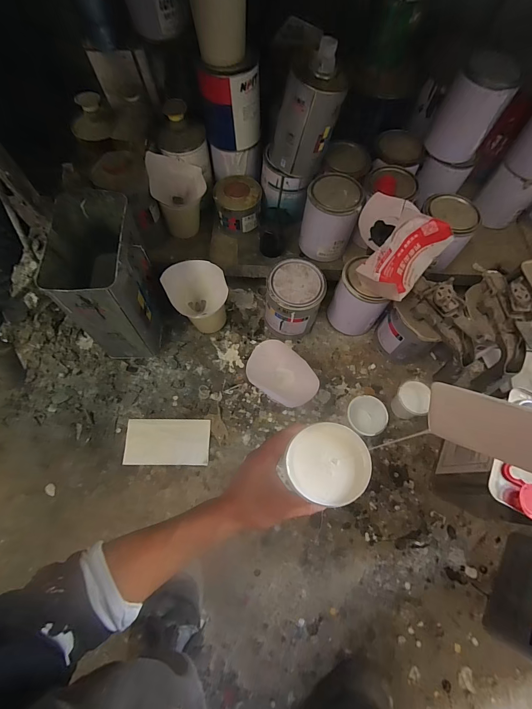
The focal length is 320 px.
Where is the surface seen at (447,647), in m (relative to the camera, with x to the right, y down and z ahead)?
(0.283, 0.456, 0.503)

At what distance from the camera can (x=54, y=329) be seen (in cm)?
66.2

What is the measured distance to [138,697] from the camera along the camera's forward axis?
0.188 m

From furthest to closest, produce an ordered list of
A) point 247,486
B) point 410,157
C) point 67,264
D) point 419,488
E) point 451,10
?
point 451,10 → point 410,157 → point 419,488 → point 67,264 → point 247,486

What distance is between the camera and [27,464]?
57.7 centimetres

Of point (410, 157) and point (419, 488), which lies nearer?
point (419, 488)

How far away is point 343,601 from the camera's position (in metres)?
0.521

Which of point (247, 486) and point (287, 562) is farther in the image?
point (287, 562)

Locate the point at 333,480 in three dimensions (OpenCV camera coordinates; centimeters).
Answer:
(7.4, 13.9, 35.6)

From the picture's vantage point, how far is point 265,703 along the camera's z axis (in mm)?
471

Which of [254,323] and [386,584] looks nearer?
[386,584]

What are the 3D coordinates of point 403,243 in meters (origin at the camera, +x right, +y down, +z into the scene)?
(0.220, -0.178, 0.518)

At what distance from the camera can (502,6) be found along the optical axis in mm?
738

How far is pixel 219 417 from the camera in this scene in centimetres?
61.8

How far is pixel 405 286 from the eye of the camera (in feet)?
1.743

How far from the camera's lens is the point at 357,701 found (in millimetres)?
437

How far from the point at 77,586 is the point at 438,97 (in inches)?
39.24

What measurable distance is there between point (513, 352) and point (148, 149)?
75.7 centimetres

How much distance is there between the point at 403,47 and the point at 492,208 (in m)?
0.376

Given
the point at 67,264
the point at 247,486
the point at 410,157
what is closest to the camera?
the point at 247,486

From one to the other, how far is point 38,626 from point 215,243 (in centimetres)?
63.7

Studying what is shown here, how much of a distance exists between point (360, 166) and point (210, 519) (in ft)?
2.237

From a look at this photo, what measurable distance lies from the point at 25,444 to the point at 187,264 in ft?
1.447
